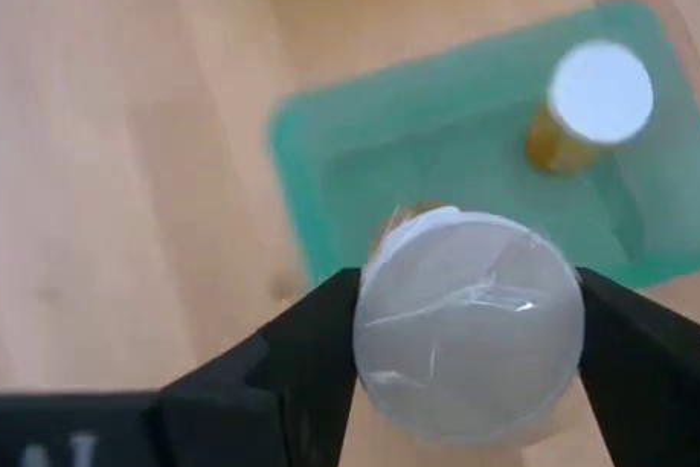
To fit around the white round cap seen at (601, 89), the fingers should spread 45 mm.
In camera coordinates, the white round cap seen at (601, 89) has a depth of 220 mm.
